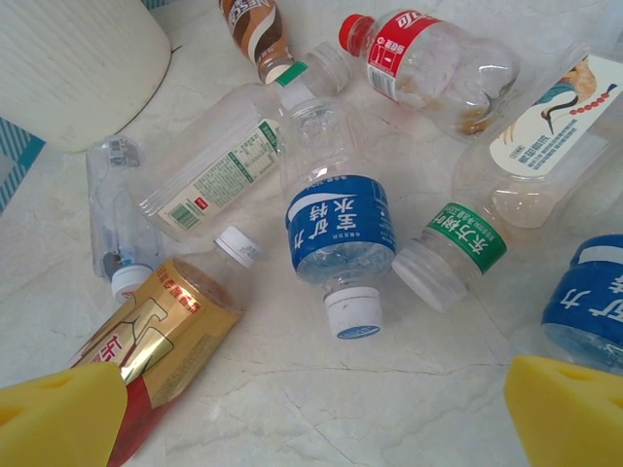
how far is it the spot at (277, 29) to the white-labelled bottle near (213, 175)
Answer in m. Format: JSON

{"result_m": 0.175}

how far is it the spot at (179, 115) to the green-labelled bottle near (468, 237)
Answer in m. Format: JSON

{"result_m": 0.365}

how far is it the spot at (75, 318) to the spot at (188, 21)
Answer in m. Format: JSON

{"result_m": 0.421}

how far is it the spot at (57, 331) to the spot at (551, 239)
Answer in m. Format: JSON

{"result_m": 0.418}

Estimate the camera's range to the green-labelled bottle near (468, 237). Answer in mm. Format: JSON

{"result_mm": 192}

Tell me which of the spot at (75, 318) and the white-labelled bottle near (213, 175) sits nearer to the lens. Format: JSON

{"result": "white-labelled bottle near (213, 175)"}

